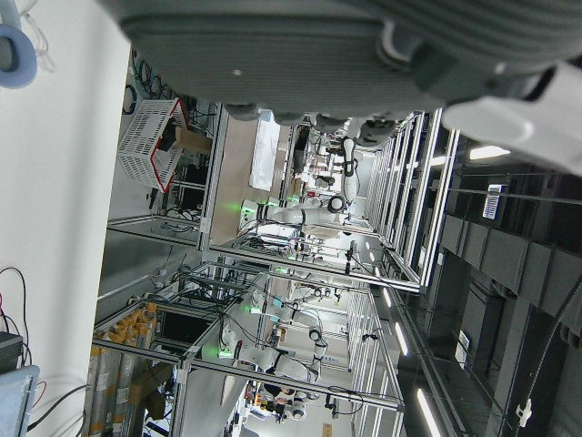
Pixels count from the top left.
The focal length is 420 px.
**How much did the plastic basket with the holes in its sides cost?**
I can't tell the basket's price from the photo.

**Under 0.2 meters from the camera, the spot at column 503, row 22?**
Yes

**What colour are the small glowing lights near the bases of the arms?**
The small glowing lights are green.

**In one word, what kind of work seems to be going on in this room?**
Robotics

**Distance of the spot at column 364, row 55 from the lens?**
About 0.092 meters

